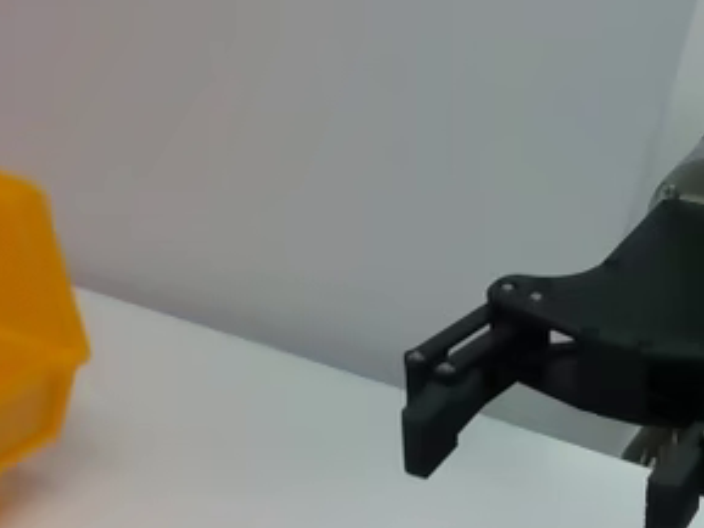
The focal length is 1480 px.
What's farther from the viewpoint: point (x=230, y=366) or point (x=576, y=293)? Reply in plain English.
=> Looks like point (x=230, y=366).
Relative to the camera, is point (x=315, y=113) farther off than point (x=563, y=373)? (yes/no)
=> yes
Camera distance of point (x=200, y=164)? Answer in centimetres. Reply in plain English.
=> Its depth is about 90.4 cm.
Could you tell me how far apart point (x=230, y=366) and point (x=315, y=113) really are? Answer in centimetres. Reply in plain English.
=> Looks like 16.5 cm.
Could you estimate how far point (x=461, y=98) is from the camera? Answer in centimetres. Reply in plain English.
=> I'd say 87.0 cm.
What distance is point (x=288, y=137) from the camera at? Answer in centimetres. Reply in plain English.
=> I'd say 89.2 cm.
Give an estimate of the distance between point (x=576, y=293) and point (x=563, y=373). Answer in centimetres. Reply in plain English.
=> It comes to 2.6 cm.
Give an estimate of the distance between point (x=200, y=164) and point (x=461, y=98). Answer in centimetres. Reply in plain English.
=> 16.2 cm or so.
